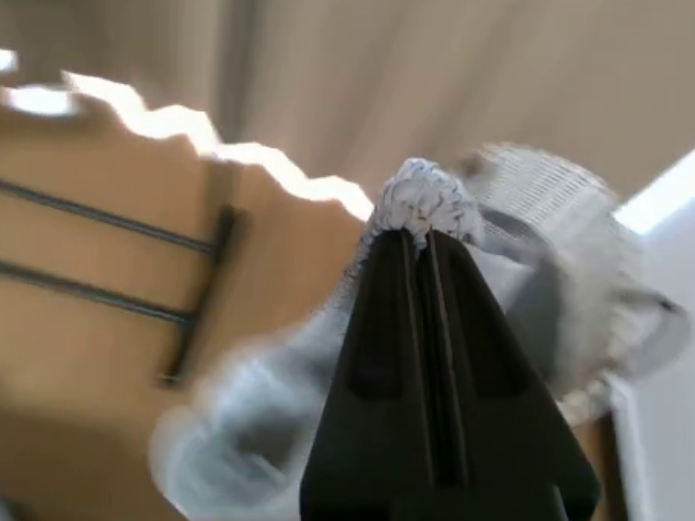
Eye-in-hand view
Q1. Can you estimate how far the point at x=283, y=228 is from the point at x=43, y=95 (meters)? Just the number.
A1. 0.490

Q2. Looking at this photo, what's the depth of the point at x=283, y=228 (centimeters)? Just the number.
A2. 94.9

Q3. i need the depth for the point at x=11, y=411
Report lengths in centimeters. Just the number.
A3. 71.9

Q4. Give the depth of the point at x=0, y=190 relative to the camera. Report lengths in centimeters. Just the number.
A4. 82.9

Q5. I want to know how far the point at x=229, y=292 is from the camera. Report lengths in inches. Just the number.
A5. 34.1

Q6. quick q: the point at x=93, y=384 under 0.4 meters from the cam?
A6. no

